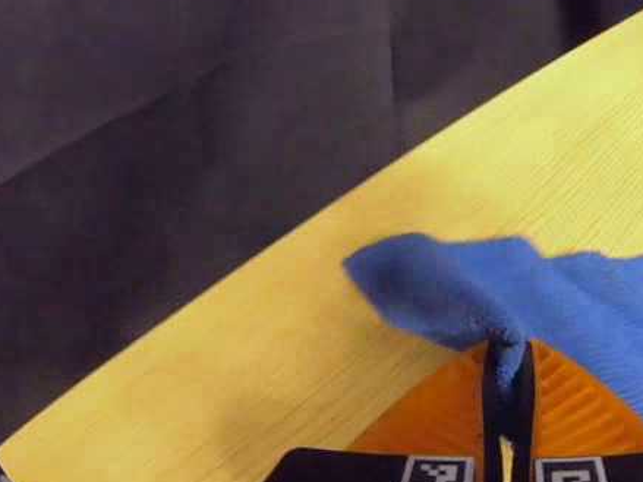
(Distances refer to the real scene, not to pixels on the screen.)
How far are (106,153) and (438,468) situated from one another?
0.49 meters

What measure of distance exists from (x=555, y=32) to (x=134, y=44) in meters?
0.52

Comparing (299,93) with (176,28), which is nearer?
(176,28)

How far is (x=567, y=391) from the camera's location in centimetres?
10.4

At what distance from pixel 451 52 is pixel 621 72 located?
0.30 metres

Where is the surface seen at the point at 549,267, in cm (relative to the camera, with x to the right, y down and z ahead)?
(11.7, 1.8, 22.1)

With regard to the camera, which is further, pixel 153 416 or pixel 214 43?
pixel 214 43

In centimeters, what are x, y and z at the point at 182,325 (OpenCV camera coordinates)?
(-7.6, 5.0, 23.7)

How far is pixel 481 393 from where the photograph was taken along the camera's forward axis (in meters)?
0.11

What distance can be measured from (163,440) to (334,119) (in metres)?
0.48

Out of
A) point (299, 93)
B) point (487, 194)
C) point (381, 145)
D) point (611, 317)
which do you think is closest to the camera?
point (611, 317)

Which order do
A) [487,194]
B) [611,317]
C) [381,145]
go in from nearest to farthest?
[611,317]
[487,194]
[381,145]

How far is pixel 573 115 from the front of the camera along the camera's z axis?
0.29m

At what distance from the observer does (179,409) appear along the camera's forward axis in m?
0.21

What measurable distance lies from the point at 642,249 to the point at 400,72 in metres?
0.45

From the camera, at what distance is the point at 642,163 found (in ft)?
0.87

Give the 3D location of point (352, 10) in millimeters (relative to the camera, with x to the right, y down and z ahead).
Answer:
(16, -295, 483)

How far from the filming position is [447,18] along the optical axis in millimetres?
534

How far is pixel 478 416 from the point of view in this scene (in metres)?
0.10

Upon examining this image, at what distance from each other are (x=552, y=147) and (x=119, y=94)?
41.1 cm

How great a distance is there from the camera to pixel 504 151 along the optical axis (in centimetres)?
28.3

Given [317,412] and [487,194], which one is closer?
[317,412]

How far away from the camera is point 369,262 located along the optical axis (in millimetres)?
234
